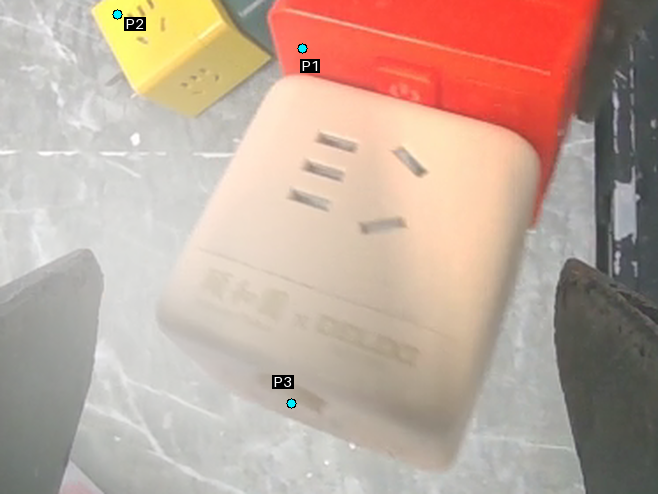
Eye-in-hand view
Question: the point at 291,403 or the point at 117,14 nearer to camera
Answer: The point at 291,403

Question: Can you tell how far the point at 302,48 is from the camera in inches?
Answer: 5.9in

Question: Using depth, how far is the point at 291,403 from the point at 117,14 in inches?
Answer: 12.0in

